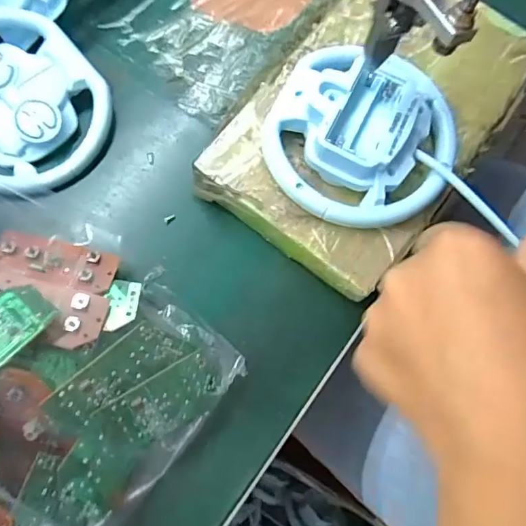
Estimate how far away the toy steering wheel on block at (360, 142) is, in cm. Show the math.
Opposite edges: (260, 138), (457, 138)
True size ≈ 10.3 cm
Size in the image = 457 - 260 = 197 px
Focal length ≈ 480 px
Distance from the camera = focal length × true size / size in the image = 480 × 10.3 / 197 = 25.1 cm
